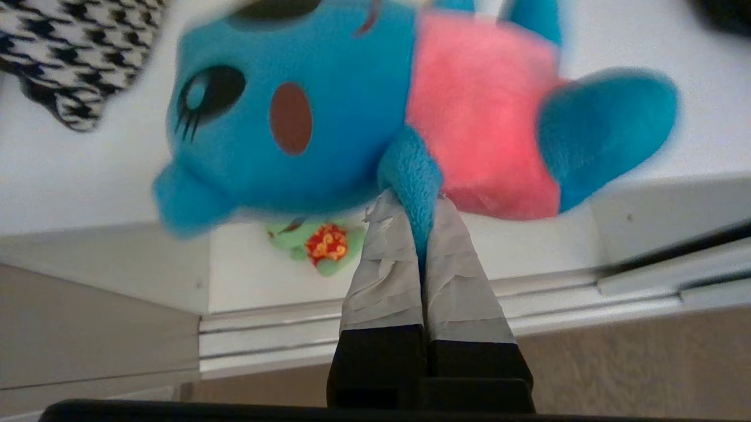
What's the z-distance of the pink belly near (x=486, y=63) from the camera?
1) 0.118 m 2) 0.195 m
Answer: 1
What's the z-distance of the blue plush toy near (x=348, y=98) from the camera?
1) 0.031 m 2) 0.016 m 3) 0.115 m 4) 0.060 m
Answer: 3
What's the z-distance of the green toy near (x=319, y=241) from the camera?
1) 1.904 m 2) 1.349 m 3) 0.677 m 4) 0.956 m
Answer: 3
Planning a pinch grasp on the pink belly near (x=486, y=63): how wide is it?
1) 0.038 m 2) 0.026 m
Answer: 1
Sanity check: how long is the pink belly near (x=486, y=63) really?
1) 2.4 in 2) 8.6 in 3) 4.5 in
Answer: 1
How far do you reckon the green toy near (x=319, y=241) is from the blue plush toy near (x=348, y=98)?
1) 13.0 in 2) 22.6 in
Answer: 2
